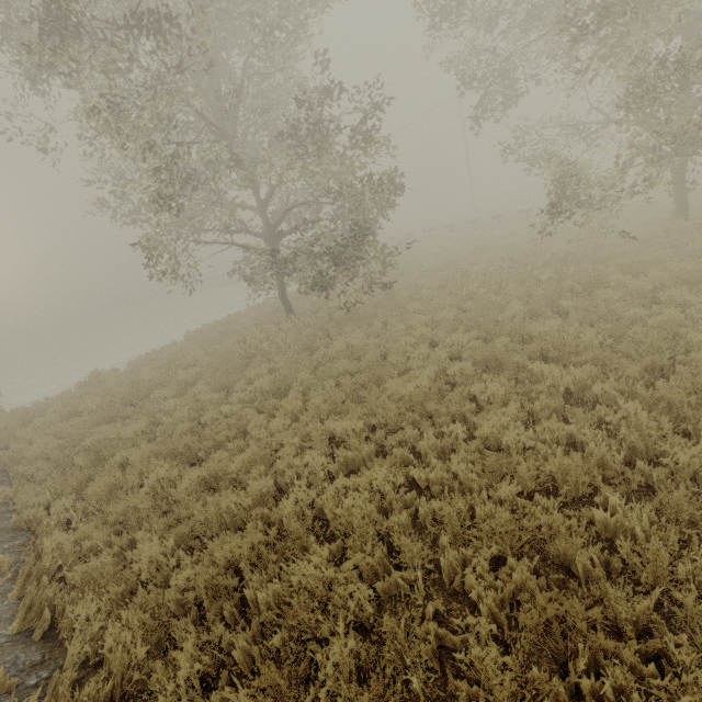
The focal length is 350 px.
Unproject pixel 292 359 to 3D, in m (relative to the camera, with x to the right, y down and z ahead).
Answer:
(-1.84, 0.26, 10.98)

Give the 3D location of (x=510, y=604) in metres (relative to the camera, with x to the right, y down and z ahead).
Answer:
(1.63, 2.59, 3.58)

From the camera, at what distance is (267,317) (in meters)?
17.4

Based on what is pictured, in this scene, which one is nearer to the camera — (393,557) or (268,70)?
(393,557)

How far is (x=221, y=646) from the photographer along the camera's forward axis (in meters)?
3.76

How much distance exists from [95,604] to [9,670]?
0.87m

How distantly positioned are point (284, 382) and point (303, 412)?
175 cm

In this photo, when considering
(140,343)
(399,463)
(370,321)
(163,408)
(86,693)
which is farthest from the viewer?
(140,343)

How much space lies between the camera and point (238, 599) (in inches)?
170

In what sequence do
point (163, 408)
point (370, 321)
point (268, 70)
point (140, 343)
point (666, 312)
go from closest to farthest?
point (666, 312) → point (163, 408) → point (370, 321) → point (268, 70) → point (140, 343)

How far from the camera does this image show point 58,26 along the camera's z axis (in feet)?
25.0

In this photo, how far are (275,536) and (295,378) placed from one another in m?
4.91

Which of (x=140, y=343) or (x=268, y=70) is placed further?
(x=140, y=343)

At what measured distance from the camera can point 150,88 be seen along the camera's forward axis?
934cm

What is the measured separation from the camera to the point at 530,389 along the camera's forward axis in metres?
6.57

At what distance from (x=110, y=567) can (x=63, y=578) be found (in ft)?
5.19

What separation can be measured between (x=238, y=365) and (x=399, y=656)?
10177 millimetres

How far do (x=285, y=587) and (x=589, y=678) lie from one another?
2.95 meters

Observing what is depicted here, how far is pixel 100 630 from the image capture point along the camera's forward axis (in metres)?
4.23

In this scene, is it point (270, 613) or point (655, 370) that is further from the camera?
point (655, 370)

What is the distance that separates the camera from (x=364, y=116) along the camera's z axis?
37.7ft
